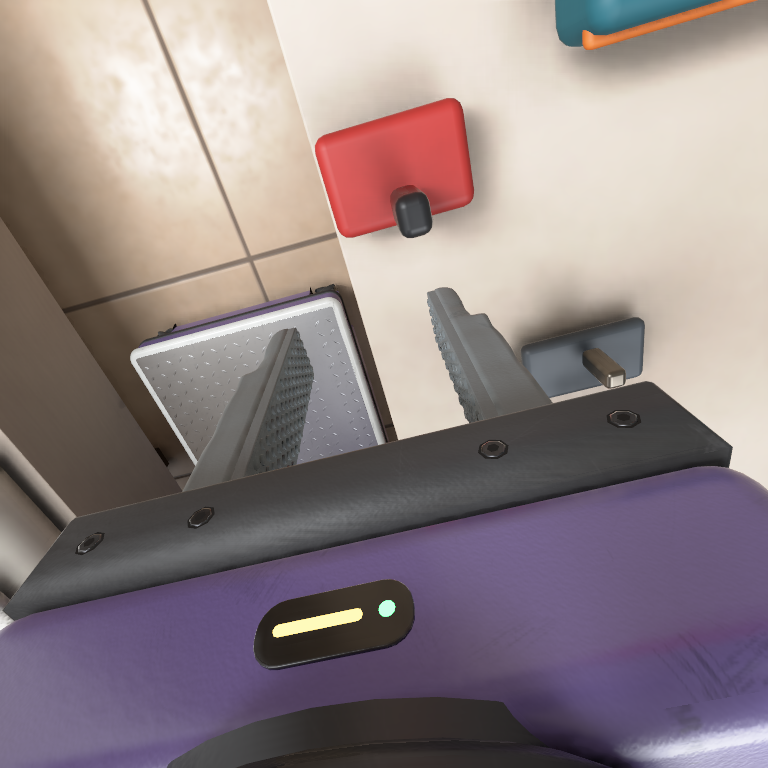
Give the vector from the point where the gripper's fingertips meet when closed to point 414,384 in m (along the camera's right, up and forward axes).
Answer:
(0.034, -0.022, 0.194)

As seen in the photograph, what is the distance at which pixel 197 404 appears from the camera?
3.489 ft

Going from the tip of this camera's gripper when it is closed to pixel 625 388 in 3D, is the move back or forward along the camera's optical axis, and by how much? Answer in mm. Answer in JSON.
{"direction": "back", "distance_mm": 111}

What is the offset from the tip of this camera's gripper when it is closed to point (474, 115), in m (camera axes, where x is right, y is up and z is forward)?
(0.067, 0.156, 0.097)

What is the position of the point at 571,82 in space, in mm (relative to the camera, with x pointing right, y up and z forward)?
(121, 195, 276)

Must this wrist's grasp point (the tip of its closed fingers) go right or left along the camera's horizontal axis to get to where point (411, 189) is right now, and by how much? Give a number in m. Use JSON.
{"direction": "right", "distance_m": 0.021}

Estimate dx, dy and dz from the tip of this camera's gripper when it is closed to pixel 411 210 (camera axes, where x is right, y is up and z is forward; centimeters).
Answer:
(2.1, 6.6, 3.1)

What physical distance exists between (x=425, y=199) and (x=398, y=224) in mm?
18

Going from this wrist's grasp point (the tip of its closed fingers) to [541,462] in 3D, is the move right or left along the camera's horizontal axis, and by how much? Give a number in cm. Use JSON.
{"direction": "right", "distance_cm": 3.0}

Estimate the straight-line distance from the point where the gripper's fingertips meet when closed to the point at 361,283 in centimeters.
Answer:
15.8

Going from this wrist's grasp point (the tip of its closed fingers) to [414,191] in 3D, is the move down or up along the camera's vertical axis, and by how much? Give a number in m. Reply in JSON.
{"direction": "up", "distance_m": 0.076}

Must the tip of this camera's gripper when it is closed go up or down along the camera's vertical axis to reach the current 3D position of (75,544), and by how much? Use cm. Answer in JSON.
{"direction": "down", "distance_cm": 5.0}

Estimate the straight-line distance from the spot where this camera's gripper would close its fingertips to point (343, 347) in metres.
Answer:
0.834

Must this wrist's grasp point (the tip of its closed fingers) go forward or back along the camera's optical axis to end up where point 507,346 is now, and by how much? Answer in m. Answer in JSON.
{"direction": "back", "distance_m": 0.066}

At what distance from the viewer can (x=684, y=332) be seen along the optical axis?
0.369 metres

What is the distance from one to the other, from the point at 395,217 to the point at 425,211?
0.074 ft

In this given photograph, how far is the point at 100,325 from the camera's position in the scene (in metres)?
1.146

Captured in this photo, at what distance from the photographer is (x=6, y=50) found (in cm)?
85.9

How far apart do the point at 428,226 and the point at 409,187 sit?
31 millimetres

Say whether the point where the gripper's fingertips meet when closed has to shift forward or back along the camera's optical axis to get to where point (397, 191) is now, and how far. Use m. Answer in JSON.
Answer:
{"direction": "forward", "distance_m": 0.051}
